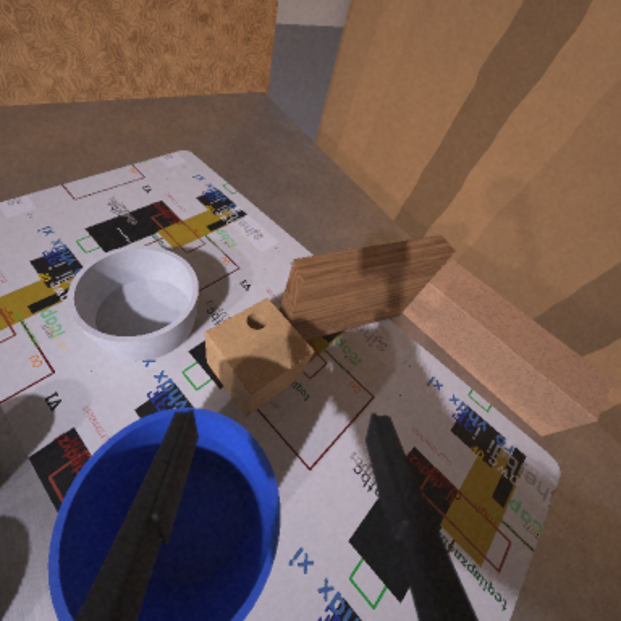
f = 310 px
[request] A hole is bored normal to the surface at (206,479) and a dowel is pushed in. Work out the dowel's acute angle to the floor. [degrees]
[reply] 90°.
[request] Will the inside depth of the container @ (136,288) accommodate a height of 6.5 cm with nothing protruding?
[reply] No.
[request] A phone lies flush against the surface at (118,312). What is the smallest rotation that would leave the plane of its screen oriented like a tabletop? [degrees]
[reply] 0°.
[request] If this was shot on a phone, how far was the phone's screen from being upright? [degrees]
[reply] 53°.
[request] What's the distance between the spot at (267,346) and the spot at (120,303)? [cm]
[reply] 16.8 cm.
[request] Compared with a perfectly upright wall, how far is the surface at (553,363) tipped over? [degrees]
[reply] 90°.
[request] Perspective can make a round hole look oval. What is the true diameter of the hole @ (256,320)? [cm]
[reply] 1.8 cm.
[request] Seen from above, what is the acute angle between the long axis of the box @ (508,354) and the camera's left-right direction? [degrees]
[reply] 46°.
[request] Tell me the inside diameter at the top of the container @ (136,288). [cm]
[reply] 9.9 cm.
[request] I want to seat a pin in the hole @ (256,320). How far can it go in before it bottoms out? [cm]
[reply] 1.9 cm.
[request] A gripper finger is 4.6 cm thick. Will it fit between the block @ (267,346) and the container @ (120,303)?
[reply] No.
